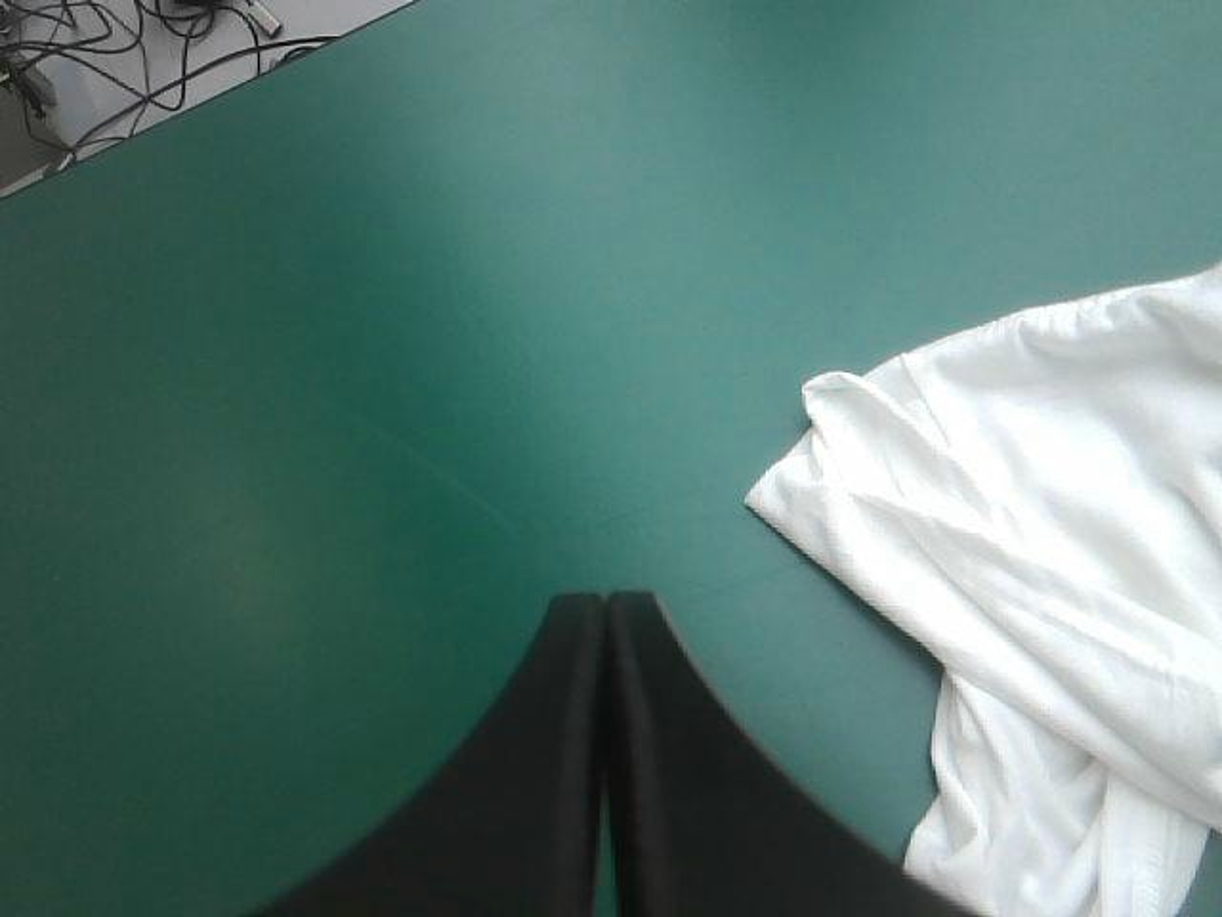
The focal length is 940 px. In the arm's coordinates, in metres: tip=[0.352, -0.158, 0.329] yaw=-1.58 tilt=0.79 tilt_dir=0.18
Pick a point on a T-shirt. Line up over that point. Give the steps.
T-shirt: pixel (1070, 514)
Going straight down, the gripper lands at: (742, 763)
Offset right in the image ≈ 0.126 m
Offset up in the image ≈ 0.081 m
Image right, in the arm's axes = (cos(yaw), sin(yaw)) = (cos(-1.58), sin(-1.58)) = (-0.009, -1.000)
Image up, in the arm's axes = (-sin(yaw), cos(yaw)) = (1.000, -0.009)
Move = offset right · image right + offset up · image up = 0.126 · (-0.009, -1.000) + 0.081 · (1.000, -0.009) = (0.080, -0.127) m
New position = tip + move = (0.352, -0.158) + (0.080, -0.127) = (0.432, -0.285) m
Distance to move = √(0.080² + (-0.127)²) = 0.150 m
Already lined up (within 0.02 m)? 0.150 ≥ 0.02, so no
